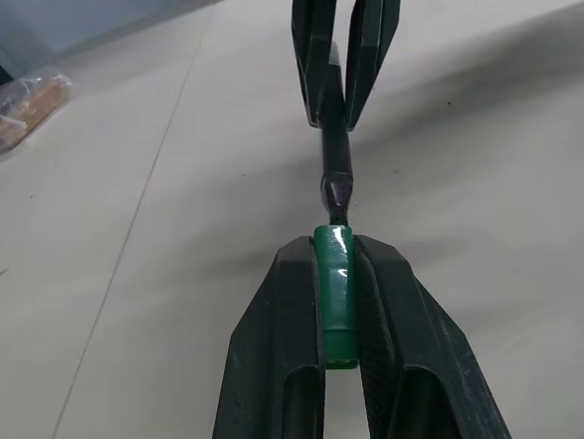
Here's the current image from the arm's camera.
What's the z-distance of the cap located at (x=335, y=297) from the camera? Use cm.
It's roughly 8.7 cm from the lens.
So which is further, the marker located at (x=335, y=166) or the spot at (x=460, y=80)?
My answer is the spot at (x=460, y=80).
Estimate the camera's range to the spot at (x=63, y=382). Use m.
I'd estimate 0.234 m.
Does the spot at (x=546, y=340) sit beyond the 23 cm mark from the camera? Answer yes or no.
no
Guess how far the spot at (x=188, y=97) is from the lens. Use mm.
About 429 mm.
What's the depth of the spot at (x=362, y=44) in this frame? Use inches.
Roughly 5.1 in.
